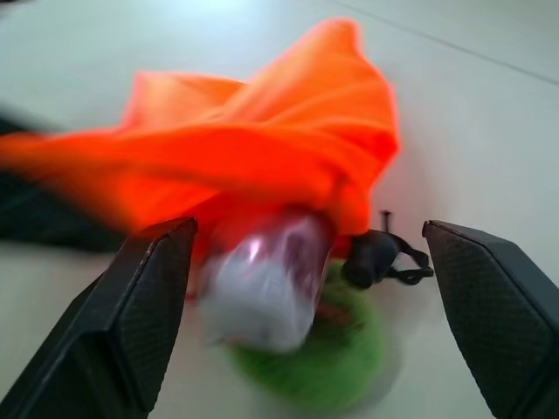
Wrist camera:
**Please verify whether the lens is less than 76 millimeters from the surface at (234, 233). True or false?**
False.

**Please verify whether the lens is less than 200 millimeters from the surface at (227, 335). True or false?**
True.

**Please verify whether the lens is less than 270 millimeters from the surface at (311, 106). True or false?**
True.

**Please verify whether the lens is less than 70 millimeters from the surface at (438, 246). True or false?**
False.

**Please verify whether the lens is less than 150 millimeters from the surface at (271, 215). True or false?**
True.

**Please verify whether the lens is less than 40 millimeters from the surface at (279, 239). True or false?**
False.

**depth from camera for the surface at (341, 170)
Tell me briefly.**
The camera is 99 millimeters from the surface at (341, 170).

